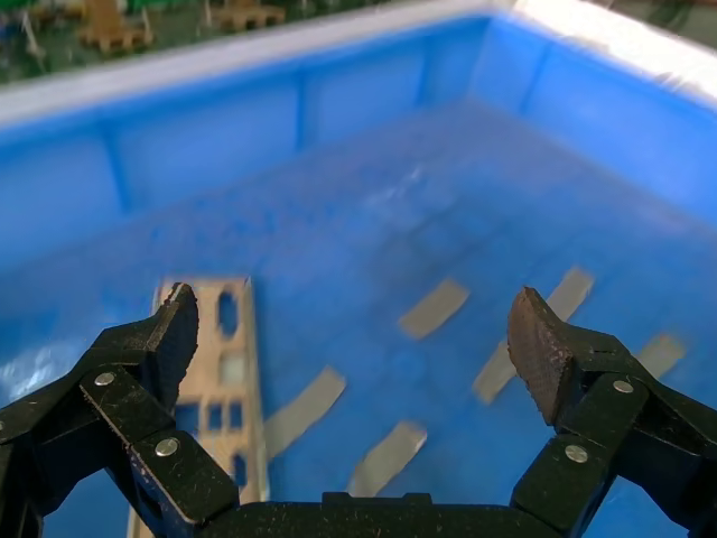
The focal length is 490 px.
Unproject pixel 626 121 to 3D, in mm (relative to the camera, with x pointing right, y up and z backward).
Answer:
(203, 112, -382)

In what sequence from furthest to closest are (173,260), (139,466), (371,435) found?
(173,260) → (371,435) → (139,466)

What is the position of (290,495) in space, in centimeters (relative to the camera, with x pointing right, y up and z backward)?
(-2.8, -9.2, -19.4)

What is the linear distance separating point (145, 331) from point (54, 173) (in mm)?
182

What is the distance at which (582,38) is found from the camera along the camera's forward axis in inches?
21.51

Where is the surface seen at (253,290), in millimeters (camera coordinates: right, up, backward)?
(-59, -12, -272)

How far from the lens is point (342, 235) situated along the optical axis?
12.31 inches

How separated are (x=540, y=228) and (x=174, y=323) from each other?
0.272 meters

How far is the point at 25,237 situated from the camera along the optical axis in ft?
0.855

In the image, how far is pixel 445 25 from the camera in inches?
15.95

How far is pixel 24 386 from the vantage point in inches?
8.48

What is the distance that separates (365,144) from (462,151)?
7.8cm

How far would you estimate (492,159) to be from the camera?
39.4 cm

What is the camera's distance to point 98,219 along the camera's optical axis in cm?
28.4

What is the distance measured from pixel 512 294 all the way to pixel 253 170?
0.192 metres

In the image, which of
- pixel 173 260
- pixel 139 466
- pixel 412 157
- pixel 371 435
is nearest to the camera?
pixel 139 466

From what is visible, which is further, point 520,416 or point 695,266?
point 695,266

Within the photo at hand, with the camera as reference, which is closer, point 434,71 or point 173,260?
point 173,260

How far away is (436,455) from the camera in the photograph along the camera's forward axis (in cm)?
21.2

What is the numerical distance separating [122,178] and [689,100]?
1.234 ft

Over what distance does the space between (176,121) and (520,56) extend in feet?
0.997

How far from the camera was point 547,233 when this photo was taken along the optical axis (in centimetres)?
33.4

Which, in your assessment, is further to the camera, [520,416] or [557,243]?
[557,243]
